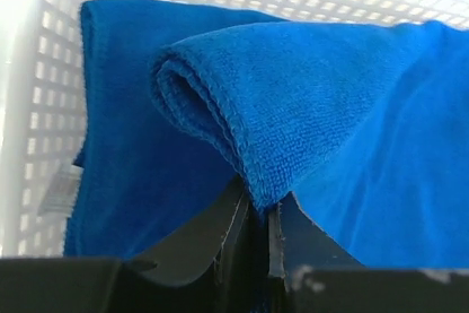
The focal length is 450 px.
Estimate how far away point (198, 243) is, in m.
0.086
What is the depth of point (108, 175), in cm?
21.9
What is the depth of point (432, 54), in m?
0.274
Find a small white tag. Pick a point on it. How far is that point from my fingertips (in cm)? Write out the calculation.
Where the fingertips would meet: at (262, 184), depth ≈ 14.9 cm
Small white tag: at (60, 196), depth ≈ 20.6 cm
Forward = object depth − fingertip depth = 20.6 − 14.9 = 5.7 cm
Right of the fingertips ≈ -9.6 cm
Down from the fingertips ≈ 1.2 cm
Total distance = √(forward² + right² + down²) = √(5.7² + (-9.6)² + 1.2²) = 11.2 cm
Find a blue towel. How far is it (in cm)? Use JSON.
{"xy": [404, 132], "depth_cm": 27.5}
